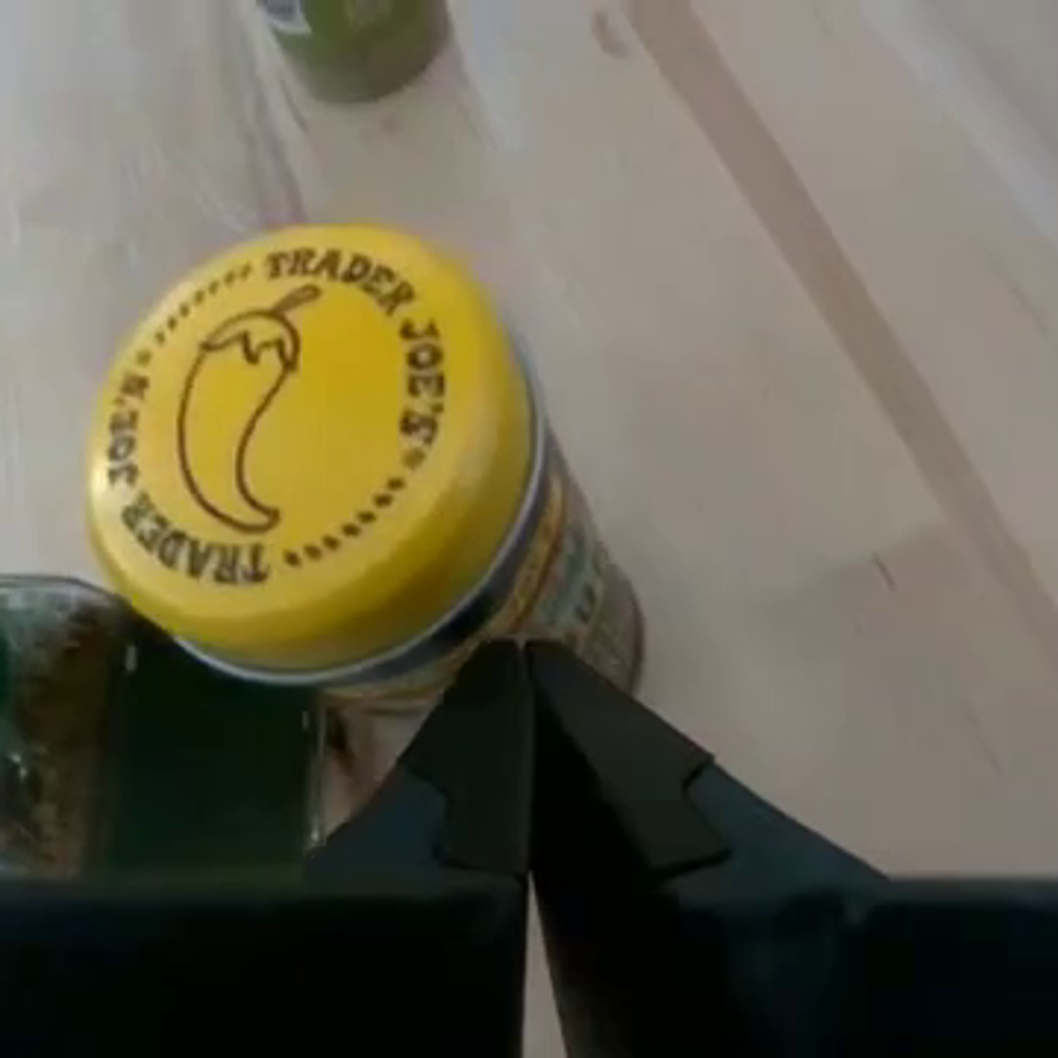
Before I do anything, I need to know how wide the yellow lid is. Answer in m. Approx. 0.049 m
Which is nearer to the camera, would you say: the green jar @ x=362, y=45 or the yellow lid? The yellow lid
